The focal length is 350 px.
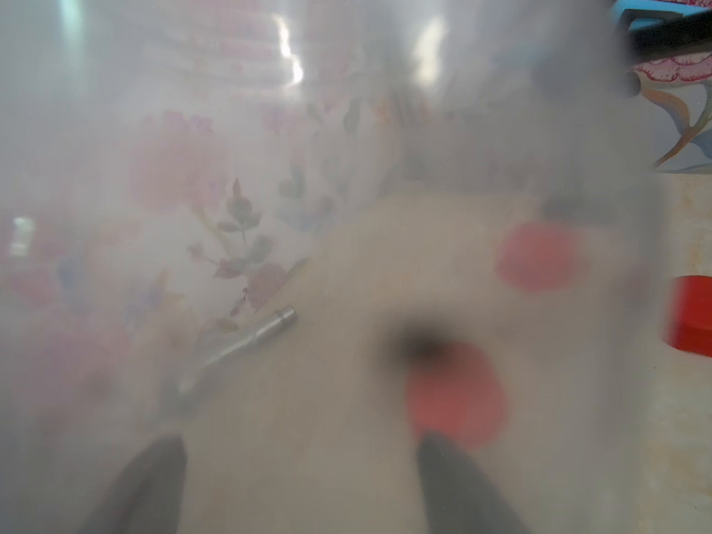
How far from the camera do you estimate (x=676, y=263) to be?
438mm

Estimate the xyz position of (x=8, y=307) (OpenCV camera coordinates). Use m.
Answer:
(-0.386, 0.042, 0.332)

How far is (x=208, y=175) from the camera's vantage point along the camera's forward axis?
47.8 centimetres

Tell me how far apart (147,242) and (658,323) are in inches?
22.89

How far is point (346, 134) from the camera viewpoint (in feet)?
2.184

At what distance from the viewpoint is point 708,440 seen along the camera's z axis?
12.51 inches

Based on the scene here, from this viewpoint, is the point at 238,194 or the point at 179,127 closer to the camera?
the point at 179,127

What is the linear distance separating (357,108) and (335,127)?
7.0 cm

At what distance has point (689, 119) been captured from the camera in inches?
21.96

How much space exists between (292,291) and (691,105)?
0.619m

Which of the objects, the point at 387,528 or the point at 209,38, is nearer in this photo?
the point at 387,528

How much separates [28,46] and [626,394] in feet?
2.168

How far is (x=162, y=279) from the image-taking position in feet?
1.493

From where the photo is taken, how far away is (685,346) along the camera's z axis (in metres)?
0.367

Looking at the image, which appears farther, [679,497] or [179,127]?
[179,127]

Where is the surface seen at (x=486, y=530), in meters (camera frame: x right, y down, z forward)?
(0.023, 0.045, 0.069)

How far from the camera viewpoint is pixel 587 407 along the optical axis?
13.98 inches

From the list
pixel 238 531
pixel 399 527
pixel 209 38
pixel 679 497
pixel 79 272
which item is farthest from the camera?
pixel 209 38

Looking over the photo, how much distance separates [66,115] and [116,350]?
0.909 feet

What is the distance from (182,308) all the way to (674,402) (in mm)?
546

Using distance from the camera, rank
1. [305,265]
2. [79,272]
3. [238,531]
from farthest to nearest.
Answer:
[305,265] > [79,272] > [238,531]

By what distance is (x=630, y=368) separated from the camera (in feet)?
1.217

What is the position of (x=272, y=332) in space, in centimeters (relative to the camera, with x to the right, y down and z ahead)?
(-13.1, 9.5, 52.6)
